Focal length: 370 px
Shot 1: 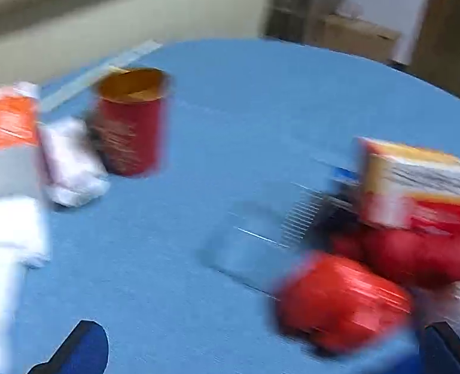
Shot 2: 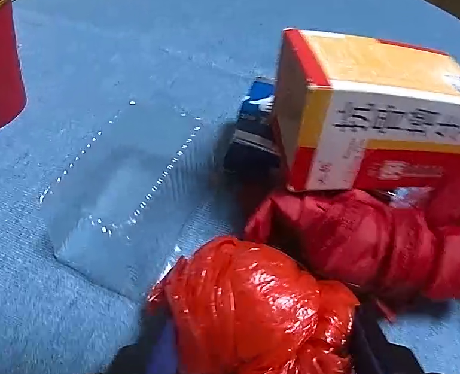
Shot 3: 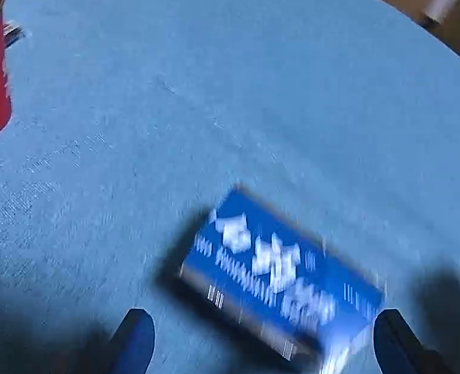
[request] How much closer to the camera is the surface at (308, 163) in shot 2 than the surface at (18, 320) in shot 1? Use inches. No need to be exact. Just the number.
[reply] 3
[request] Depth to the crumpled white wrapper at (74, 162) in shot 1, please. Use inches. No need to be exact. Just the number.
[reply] 12
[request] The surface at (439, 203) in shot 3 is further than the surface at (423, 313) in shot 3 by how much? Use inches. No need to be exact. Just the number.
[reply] 2
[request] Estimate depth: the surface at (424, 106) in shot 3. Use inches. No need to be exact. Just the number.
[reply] 13
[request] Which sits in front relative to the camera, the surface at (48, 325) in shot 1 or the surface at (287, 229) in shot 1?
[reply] surface at (48, 325) in shot 1
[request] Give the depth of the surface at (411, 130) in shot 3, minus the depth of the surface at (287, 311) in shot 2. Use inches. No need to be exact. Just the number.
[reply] 8
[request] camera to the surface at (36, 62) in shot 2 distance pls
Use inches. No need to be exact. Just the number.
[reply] 11
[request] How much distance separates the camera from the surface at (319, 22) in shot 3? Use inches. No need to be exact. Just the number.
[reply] 15
